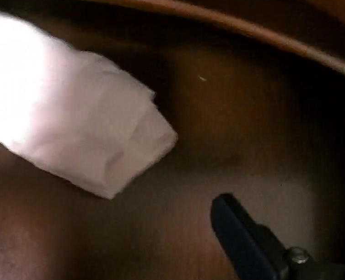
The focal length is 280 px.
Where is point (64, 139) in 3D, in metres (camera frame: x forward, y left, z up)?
(0.136, 0.055, 0.000)

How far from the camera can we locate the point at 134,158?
0.489 ft

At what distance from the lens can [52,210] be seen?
136 millimetres

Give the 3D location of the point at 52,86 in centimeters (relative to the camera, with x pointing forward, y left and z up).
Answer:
(13.4, 6.1, 2.7)

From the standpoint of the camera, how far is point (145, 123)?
0.15m

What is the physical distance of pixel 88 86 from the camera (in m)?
0.14

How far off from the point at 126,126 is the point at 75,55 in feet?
0.15

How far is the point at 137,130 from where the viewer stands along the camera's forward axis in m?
0.15

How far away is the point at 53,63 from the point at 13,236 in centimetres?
9.6

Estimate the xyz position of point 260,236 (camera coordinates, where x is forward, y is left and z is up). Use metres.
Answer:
(0.086, -0.031, -0.031)

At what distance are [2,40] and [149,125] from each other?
0.313 feet

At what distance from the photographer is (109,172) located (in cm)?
14.2

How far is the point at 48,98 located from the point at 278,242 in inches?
4.88

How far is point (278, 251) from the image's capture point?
7.8 centimetres

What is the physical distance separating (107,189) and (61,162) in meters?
0.03

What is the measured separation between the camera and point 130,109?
5.74 inches

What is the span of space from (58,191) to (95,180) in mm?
23

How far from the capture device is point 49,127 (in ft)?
0.44
